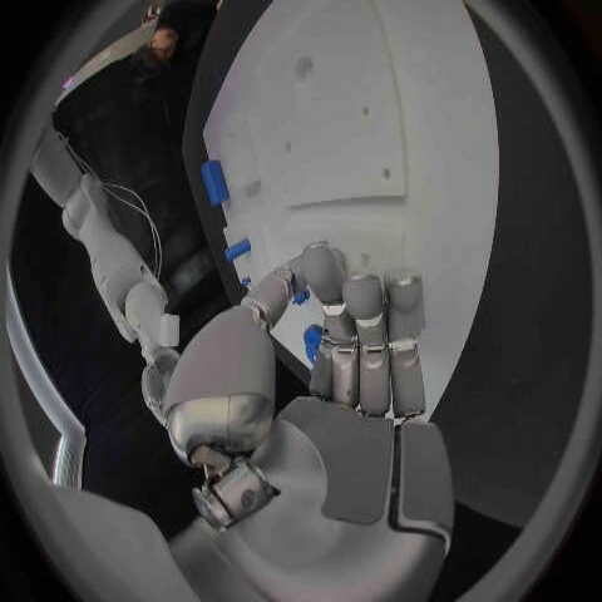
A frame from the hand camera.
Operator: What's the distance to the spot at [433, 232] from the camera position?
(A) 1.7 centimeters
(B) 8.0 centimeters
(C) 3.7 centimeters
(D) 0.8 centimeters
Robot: B
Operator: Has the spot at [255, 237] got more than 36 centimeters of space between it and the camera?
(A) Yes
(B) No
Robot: B
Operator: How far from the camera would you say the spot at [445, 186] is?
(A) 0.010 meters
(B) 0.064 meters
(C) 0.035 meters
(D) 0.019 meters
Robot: B
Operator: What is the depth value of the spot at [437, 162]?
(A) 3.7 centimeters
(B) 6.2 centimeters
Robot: B
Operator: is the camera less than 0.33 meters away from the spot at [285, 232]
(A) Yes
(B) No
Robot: A
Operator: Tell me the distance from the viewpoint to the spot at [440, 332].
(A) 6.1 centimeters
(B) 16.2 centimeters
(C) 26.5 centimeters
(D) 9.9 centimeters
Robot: D
